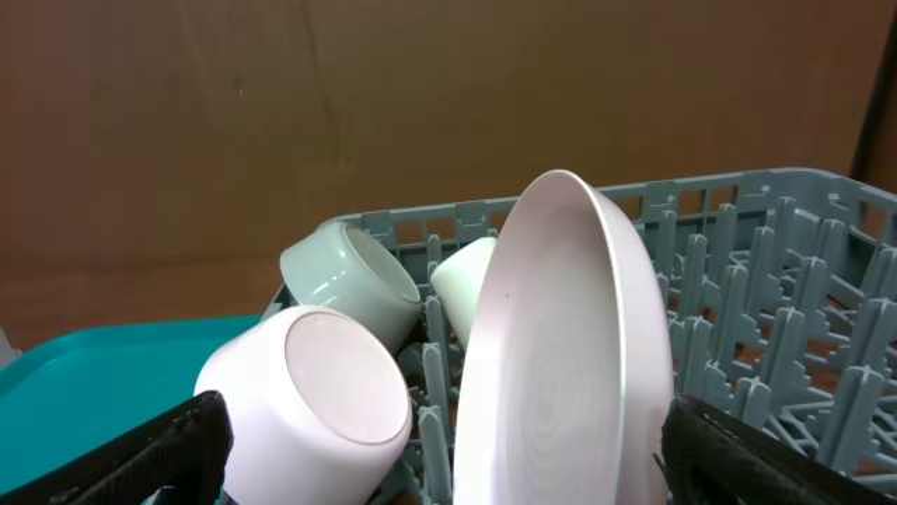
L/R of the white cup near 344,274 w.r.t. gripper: Left
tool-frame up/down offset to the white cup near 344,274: Down by 6.9 cm
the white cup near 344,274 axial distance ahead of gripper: 19.7 cm
